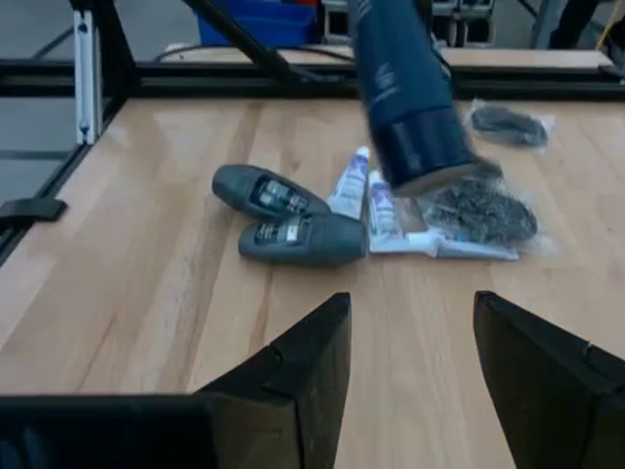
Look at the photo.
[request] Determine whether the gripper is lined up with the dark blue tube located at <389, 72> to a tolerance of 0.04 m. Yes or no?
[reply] no
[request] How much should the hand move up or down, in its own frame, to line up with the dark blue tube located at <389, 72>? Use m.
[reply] up 0.06 m
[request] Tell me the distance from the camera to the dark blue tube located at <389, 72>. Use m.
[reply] 0.15 m
